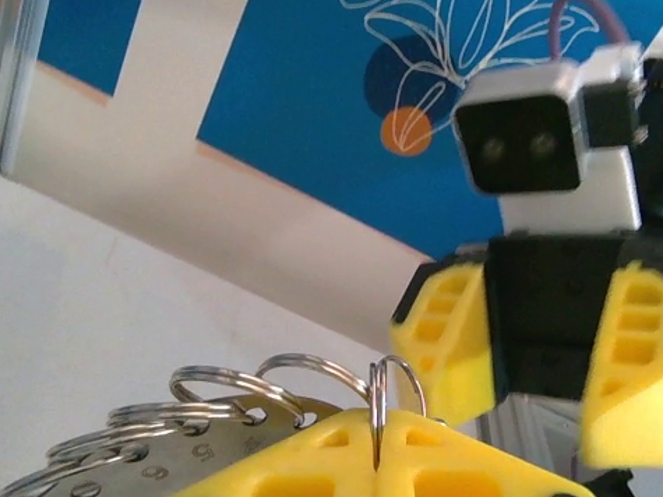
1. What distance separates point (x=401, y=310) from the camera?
20 centimetres.
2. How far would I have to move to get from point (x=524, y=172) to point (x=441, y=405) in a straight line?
9 centimetres.
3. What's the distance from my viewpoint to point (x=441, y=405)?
17 centimetres.
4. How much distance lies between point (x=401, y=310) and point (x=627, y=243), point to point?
8 centimetres.
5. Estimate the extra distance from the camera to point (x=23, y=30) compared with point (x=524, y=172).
46 centimetres.
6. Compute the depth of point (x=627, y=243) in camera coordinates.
19 centimetres.
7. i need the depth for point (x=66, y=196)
76 centimetres.
